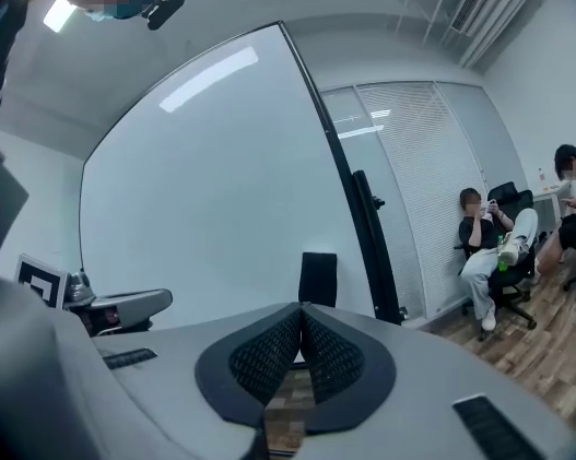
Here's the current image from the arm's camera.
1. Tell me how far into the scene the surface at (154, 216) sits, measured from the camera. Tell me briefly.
Close to 351 mm.
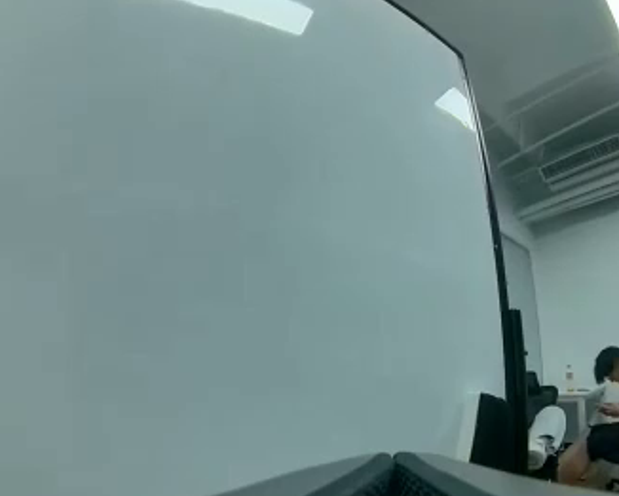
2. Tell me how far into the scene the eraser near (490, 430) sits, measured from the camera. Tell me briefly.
Close to 201 mm.
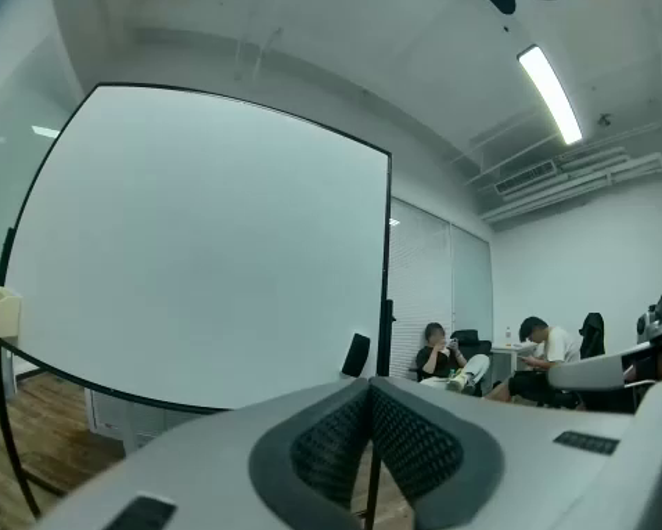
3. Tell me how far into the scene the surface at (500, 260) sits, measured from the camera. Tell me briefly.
Close to 2701 mm.
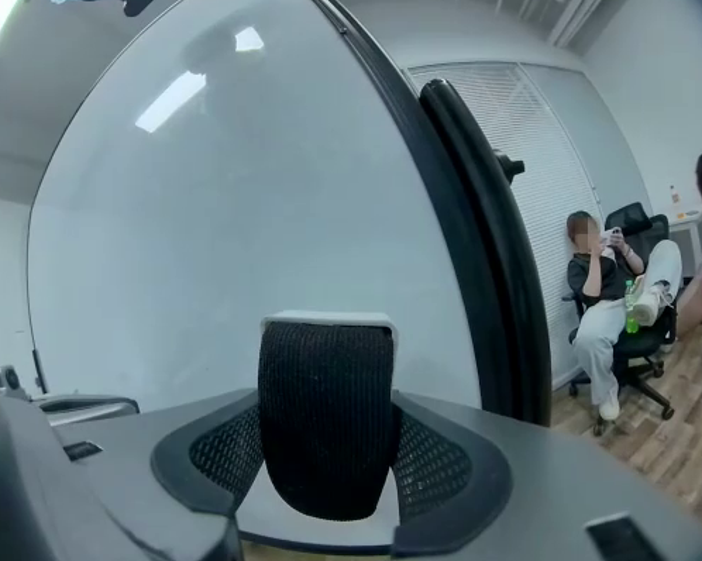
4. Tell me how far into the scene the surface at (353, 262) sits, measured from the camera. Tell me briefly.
Close to 112 mm.
